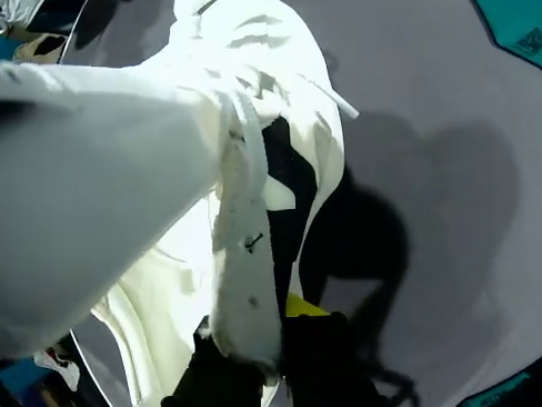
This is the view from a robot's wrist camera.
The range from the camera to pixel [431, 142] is 14.0 cm.
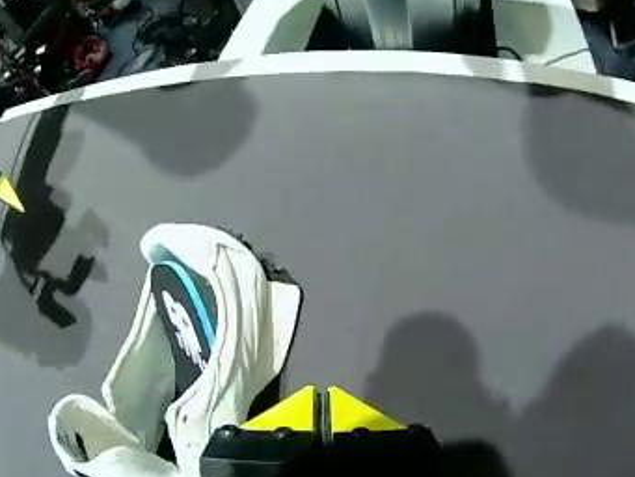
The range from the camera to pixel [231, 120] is 42.1 cm.
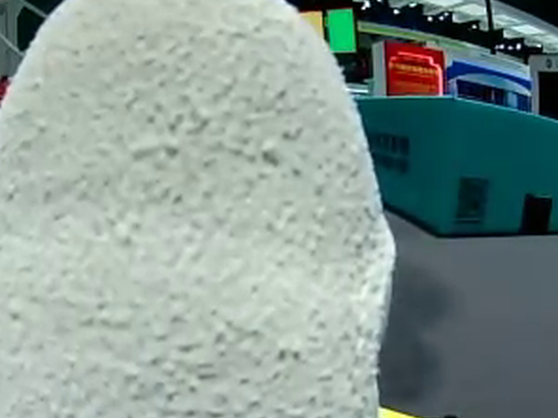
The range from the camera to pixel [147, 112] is 5.4 cm.
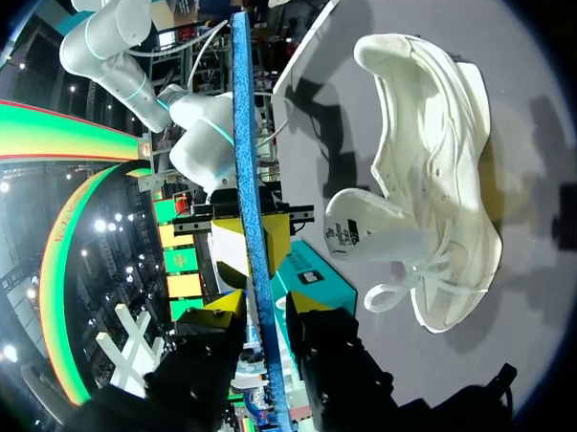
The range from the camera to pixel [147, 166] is 539.0 cm.
